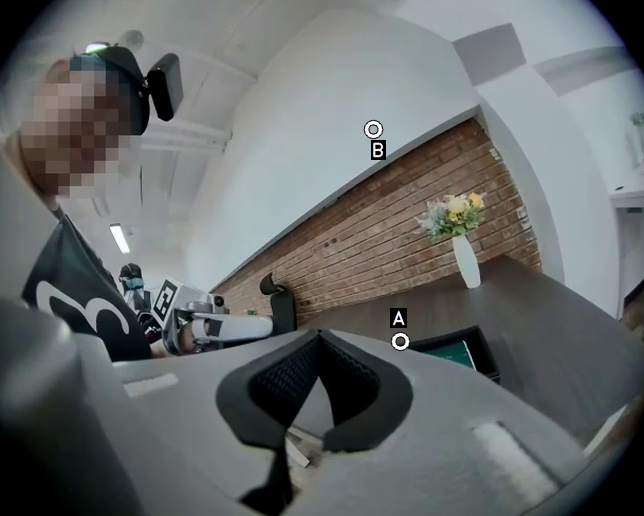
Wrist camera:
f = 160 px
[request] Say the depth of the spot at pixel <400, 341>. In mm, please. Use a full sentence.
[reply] In this image, the depth of the spot at pixel <400, 341> is roughly 446 mm.
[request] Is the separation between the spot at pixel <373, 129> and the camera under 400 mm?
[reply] No
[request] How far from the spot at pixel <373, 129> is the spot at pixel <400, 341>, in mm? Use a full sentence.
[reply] The distance of the spot at pixel <400, 341> from the spot at pixel <373, 129> is about 905 mm.
